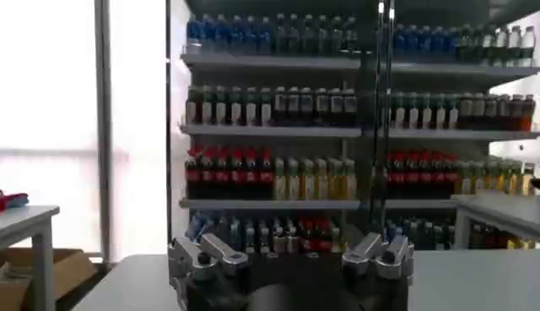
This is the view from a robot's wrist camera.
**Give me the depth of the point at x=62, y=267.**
1.63 m

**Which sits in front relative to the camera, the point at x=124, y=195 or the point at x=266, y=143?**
The point at x=266, y=143

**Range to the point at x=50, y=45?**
1.86 m

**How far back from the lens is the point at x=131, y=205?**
1.98 m

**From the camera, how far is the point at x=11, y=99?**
1.87 m

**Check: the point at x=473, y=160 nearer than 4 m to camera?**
Yep

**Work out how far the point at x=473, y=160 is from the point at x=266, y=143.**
1.16 m

